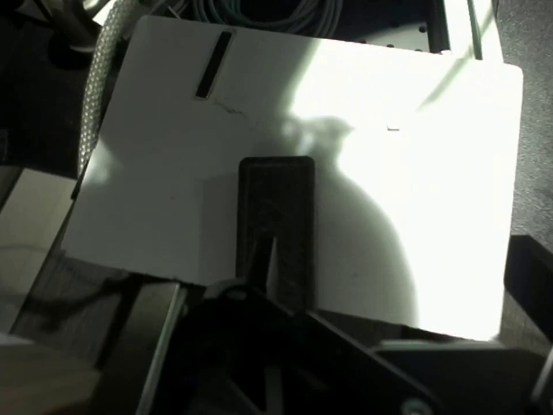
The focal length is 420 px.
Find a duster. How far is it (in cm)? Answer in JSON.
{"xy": [276, 213], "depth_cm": 25.2}
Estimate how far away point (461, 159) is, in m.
0.294
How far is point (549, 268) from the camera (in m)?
0.130
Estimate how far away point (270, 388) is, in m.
0.098
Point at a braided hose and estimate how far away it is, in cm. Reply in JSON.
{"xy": [101, 86], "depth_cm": 34.2}
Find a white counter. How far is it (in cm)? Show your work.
Location: (133, 208)
Edges: (102, 124), (512, 204)
Apparent size = sqrt((512 - 102)^2 + (204 - 124)^2) = 418 px
Actual size ≈ 30.0 cm
Depth = focal length * actual size / apparent size = 420 * 30.0 / 418 = 30.1 cm
